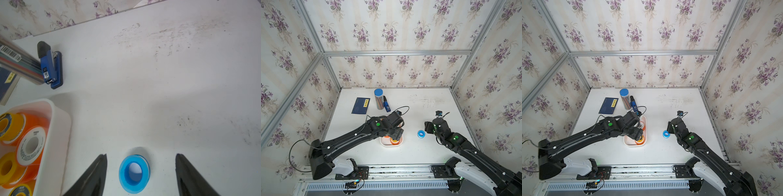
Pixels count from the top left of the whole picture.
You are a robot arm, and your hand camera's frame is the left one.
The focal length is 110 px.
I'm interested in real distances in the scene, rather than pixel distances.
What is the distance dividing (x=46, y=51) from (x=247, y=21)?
59.9 cm

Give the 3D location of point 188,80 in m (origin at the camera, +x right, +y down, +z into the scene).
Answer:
(0.142, -0.041, 0.257)

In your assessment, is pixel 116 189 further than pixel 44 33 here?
No

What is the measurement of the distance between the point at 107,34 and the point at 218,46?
1.170ft

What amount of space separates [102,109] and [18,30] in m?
0.635

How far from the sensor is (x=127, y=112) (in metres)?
0.267

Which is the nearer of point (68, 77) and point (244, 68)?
point (244, 68)

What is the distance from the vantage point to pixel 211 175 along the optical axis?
0.591 ft

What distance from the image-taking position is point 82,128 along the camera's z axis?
284 mm

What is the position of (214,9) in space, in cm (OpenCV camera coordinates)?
(26.8, -26.0, 32.4)

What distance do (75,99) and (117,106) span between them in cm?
13.3

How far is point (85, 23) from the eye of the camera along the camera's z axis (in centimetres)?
47.7

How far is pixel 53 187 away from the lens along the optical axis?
21.8 centimetres

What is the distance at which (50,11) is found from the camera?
0.493m

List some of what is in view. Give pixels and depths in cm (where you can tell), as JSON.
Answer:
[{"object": "blue stapler", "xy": [50, 67], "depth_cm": 35.1}, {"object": "clear pencil tube", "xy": [6, 57]}]

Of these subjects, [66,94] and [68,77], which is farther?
[68,77]

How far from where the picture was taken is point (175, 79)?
0.875 ft

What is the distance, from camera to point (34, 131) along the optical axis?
0.253m
